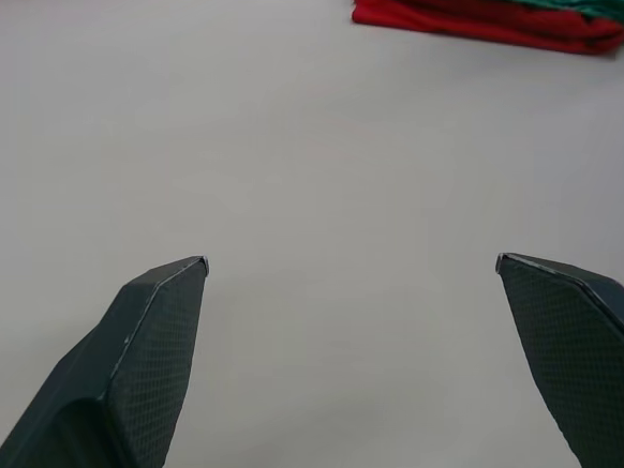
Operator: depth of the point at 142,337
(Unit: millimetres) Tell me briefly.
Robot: The depth of the point at 142,337 is 63 mm.
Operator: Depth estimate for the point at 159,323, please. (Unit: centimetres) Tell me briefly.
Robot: The distance between the lens and the point at 159,323 is 7 cm.
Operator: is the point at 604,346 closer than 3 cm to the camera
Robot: No.
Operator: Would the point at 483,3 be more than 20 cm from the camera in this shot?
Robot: Yes.
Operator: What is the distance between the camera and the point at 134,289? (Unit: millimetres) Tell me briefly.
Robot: In this image, the depth of the point at 134,289 is roughly 71 mm.
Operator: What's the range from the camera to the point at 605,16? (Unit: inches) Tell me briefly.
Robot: Looking through the camera, the point at 605,16 is about 13 in away.
